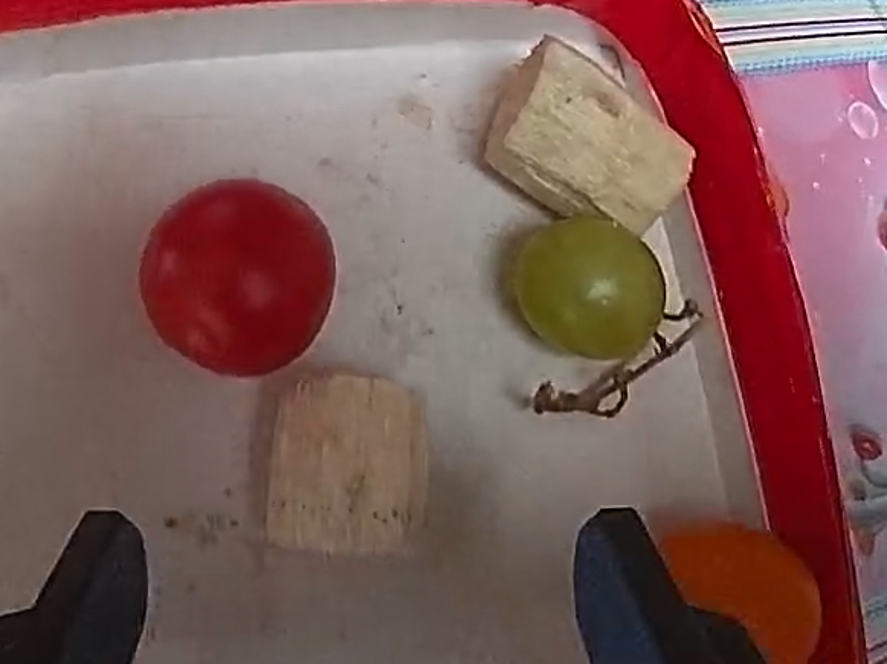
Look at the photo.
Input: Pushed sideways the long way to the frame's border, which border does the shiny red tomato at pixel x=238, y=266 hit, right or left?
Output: right
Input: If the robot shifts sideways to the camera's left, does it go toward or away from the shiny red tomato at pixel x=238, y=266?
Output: toward
